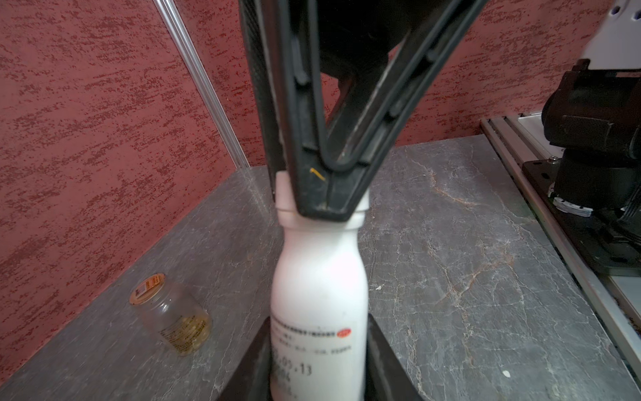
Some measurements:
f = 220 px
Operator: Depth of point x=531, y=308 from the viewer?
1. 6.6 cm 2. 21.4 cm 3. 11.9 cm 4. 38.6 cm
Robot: 2.
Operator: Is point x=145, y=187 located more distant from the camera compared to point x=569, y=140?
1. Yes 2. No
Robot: 1.
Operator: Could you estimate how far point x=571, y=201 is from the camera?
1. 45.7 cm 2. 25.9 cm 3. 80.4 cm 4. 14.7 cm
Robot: 2.
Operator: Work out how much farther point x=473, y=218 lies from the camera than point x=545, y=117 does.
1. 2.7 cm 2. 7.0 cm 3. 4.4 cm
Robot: 2.
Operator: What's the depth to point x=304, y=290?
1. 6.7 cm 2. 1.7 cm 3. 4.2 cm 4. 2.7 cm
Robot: 1.
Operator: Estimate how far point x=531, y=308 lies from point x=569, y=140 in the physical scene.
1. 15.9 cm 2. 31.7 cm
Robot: 1.
